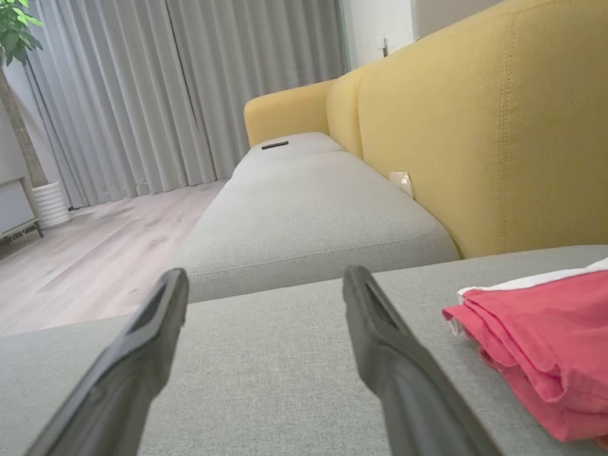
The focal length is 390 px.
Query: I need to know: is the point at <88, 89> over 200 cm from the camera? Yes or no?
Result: Yes.
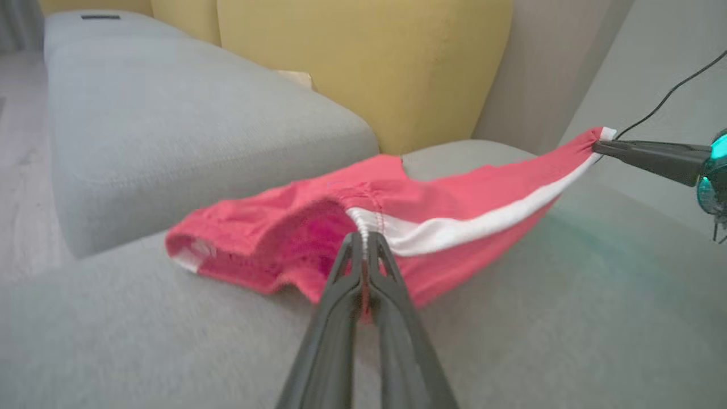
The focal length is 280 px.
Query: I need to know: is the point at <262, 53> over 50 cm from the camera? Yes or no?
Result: Yes.
